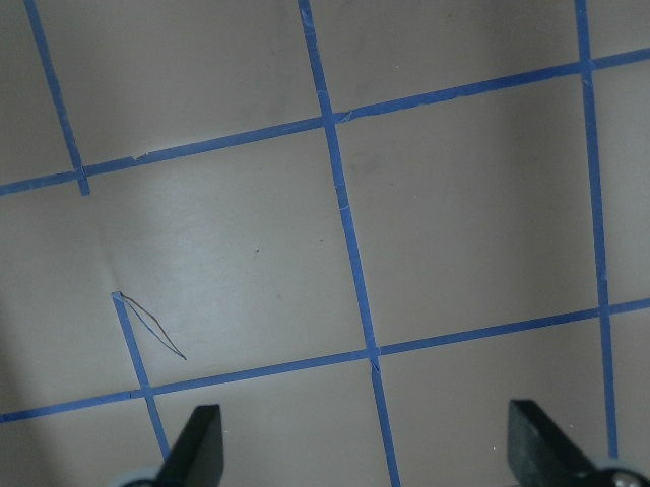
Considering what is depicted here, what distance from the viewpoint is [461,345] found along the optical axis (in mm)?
491

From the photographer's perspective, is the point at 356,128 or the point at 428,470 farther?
the point at 428,470

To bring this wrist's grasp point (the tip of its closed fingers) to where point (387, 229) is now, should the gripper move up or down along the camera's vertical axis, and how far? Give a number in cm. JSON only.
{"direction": "up", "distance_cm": 7.1}

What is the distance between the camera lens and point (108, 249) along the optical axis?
47.5cm

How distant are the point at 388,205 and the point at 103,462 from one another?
0.429 m

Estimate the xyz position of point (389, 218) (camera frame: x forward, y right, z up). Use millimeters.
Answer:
(462, 61, 24)

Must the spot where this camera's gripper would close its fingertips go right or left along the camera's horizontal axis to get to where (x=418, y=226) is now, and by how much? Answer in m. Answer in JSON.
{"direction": "right", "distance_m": 0.078}

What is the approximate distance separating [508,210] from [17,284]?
50.1 cm

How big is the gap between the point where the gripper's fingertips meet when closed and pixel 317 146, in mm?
325

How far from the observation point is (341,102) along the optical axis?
1.438 feet

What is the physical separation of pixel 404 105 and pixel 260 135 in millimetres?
138

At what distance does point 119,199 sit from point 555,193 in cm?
42.3

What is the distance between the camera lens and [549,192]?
0.453 metres

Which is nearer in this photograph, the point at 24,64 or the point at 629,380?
the point at 24,64

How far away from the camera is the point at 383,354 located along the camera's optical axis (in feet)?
1.624

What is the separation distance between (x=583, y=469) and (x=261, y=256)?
15.24 inches

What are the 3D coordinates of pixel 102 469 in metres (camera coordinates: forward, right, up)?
(0.534, -0.255, -0.257)

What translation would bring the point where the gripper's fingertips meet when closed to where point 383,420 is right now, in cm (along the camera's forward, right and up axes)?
(35.2, 4.9, -13.5)

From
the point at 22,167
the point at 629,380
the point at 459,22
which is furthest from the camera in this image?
the point at 629,380

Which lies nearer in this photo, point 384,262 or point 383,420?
point 384,262

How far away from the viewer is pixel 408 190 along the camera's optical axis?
1.494 feet

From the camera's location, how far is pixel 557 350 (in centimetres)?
49.0

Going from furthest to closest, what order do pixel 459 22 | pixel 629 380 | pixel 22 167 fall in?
pixel 629 380 → pixel 22 167 → pixel 459 22

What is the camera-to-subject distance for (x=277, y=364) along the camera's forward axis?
500mm

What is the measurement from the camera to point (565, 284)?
474mm

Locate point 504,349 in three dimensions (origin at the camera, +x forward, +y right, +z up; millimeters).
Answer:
(491, 184, -110)

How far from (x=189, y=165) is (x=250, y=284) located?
13.1 cm
